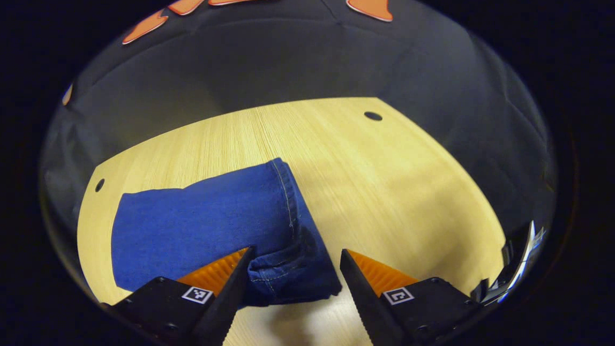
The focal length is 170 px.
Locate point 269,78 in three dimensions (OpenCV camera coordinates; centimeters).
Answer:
(-9.3, -28.2, 37.7)

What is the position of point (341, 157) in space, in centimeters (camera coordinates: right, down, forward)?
(6.3, -3.3, 30.9)

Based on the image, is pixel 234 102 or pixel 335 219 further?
pixel 234 102

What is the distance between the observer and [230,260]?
119mm

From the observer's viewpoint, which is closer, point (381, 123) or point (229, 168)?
point (229, 168)

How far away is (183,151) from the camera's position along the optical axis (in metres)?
0.325

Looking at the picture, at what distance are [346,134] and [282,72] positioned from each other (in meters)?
0.249

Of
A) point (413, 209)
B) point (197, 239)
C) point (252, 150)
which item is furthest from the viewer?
point (252, 150)

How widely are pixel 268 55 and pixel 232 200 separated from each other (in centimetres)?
37.6

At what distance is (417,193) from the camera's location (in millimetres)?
257

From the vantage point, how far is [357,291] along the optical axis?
0.309ft

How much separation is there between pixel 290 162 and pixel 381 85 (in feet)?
1.497

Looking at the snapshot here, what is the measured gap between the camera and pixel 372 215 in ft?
0.747

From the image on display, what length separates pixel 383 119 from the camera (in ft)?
1.395

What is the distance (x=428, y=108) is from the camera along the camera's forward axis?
1.928ft

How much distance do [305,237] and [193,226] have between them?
15.5cm

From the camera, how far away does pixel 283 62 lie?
1.125ft

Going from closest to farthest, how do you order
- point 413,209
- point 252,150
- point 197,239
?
point 197,239 < point 413,209 < point 252,150

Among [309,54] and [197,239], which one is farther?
[309,54]

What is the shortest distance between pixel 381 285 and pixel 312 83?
20.16 inches

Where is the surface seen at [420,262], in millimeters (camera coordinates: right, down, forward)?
(166, 141, 175)

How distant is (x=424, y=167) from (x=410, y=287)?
317 millimetres

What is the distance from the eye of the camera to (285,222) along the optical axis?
0.201 meters
